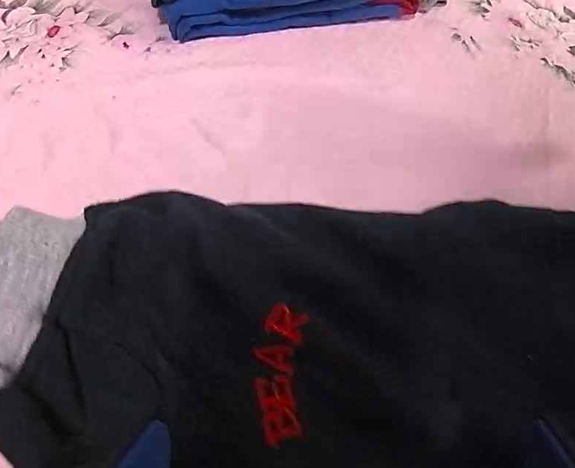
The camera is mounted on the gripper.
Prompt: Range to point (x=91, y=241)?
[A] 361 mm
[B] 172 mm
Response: [B]

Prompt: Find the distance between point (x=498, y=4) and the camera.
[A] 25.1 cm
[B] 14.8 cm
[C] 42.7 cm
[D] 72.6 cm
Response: [C]

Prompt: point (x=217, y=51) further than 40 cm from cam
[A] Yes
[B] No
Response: [B]

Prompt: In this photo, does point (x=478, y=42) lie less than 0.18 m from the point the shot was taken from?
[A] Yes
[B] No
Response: [B]

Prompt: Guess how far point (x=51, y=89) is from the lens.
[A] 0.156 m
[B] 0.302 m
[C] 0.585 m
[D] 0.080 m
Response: [B]

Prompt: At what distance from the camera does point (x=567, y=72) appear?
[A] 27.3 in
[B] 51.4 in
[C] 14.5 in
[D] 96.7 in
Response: [C]

